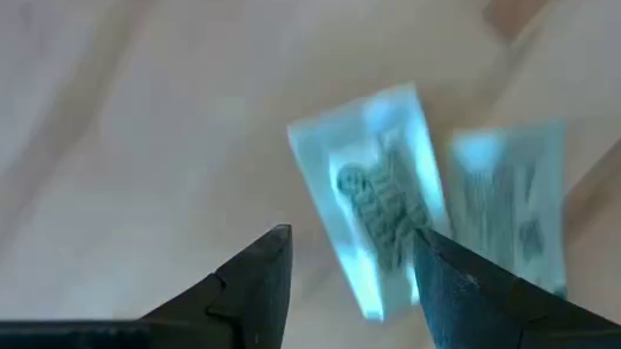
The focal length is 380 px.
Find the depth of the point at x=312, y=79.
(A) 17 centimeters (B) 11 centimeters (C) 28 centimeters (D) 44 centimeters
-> B
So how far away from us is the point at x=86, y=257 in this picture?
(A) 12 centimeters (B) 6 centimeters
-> A
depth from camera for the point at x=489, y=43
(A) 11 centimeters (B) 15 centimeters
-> A
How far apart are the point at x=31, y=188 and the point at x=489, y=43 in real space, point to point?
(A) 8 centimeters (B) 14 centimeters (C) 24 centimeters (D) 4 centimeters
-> B
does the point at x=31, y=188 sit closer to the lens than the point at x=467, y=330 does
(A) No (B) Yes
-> A
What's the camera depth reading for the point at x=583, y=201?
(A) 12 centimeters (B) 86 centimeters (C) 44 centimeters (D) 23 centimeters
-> A
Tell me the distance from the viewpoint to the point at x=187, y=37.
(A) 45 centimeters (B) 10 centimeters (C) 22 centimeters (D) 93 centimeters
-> B
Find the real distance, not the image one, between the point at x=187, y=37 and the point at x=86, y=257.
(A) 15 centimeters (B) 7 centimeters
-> B
